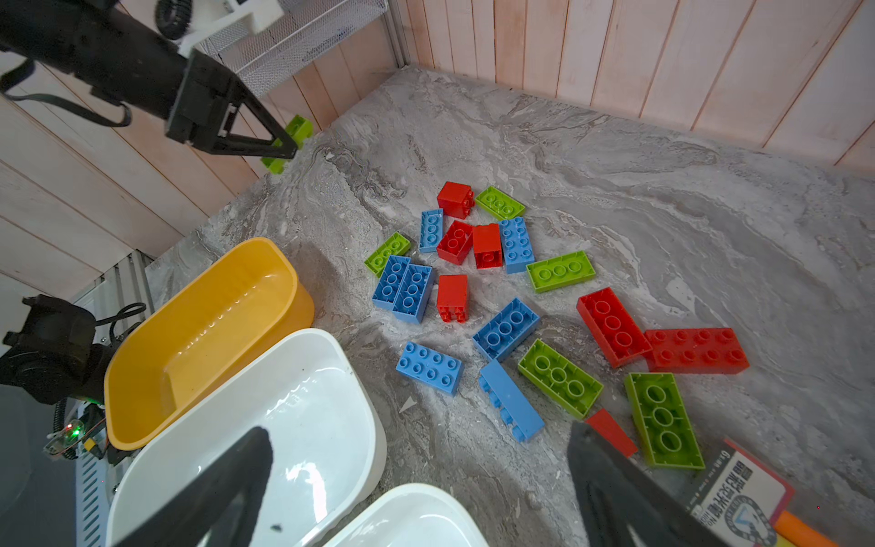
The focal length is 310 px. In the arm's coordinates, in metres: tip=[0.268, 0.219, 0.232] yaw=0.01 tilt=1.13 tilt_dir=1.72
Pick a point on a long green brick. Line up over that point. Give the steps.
Long green brick: pixel (557, 272)
Where the gripper would land: (481, 486)
Offset right in the image ≈ 0.110 m
Offset up in the image ≈ 0.185 m
Image right, in the arm's axes = (cos(yaw), sin(yaw)) = (cos(0.01), sin(0.01)) = (1.000, 0.010)
Image up, in the arm's axes = (-sin(yaw), cos(yaw)) = (-0.010, 1.000)
Move = offset right · image right + offset up · image up = 0.110 · (1.000, 0.010) + 0.185 · (-0.010, 1.000) = (0.108, 0.186) m
Target = tip + move = (0.268, 0.219) + (0.108, 0.186) = (0.376, 0.405) m
Length of the move = √(0.108² + 0.186²) = 0.215 m
Already lined up (within 0.02 m)? 0.215 ≥ 0.02, so no
